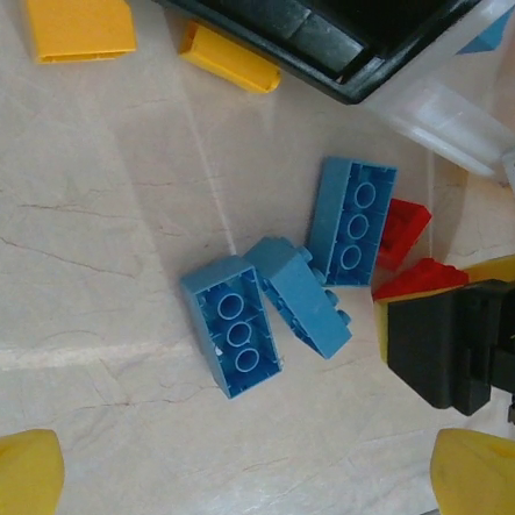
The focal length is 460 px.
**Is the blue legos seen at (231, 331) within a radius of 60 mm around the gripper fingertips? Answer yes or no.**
no

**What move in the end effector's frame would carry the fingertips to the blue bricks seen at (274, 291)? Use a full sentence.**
In the tool frame, the offset from the fingertips to the blue bricks seen at (274, 291) is 1.5 cm right, 2.7 cm down and 12.5 cm forward.

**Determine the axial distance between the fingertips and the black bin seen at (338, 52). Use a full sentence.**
In the gripper's forward direction, the gap from the tips to the black bin seen at (338, 52) measures 12.8 cm.

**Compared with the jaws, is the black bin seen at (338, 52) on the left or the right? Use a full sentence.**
Relative to my fingers, the black bin seen at (338, 52) is on my right.

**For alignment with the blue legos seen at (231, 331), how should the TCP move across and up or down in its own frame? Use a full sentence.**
In the gripper's frame, pointing the fingers straight at the blue legos seen at (231, 331) calls for a shift of 0.6 cm left and 4.7 cm down.

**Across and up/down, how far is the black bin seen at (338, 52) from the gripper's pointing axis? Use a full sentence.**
The sideways and vertical offset from the gripper's axis to the black bin seen at (338, 52) is 3.7 cm right and 7.5 cm up.

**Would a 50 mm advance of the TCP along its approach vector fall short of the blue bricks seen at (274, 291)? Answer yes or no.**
yes

